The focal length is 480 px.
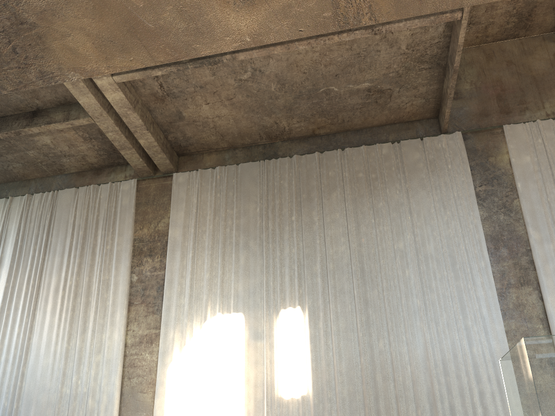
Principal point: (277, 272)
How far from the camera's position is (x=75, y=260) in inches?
506

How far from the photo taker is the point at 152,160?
12908 mm

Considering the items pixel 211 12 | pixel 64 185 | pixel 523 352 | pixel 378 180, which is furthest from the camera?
pixel 523 352

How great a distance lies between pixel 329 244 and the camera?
11459 millimetres

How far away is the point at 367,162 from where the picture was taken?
12.2 meters

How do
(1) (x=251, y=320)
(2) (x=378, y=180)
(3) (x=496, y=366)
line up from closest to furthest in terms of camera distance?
(3) (x=496, y=366), (1) (x=251, y=320), (2) (x=378, y=180)

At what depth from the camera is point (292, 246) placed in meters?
11.7

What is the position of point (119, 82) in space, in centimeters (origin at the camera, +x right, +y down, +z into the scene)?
(-350, -421, 1055)

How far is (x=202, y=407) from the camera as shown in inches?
416

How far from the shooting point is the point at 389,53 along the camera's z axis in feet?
34.4

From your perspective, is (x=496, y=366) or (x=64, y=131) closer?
(x=496, y=366)

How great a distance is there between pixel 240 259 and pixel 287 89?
423cm

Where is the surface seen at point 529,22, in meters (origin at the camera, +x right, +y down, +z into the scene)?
(6.57, -6.52, 12.41)

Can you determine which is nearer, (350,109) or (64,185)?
(350,109)

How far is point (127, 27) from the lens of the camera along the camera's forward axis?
11.1 feet

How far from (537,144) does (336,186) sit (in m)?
4.84

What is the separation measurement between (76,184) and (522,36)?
13128 mm

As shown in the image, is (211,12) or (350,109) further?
(350,109)

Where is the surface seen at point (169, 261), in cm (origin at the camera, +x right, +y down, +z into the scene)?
(-276, -27, 1221)

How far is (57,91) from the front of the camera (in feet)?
36.9

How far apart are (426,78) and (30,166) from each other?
1116 cm

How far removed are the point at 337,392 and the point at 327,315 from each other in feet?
5.73

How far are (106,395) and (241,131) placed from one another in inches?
294
